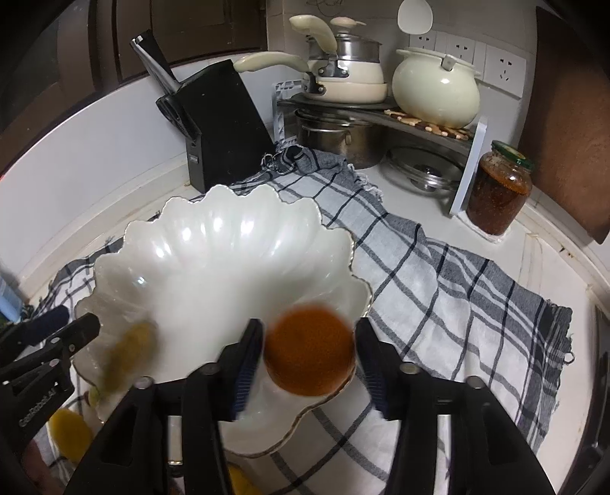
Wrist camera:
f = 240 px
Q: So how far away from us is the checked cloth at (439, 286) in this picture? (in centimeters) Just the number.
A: 23.8
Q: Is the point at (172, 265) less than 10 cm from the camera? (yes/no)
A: no
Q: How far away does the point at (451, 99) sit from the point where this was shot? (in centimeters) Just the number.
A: 24.1
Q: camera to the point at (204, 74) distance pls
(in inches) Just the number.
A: 9.5
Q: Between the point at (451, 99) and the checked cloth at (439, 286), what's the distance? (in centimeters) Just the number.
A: 28.2
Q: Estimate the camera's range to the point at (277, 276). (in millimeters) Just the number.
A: 254
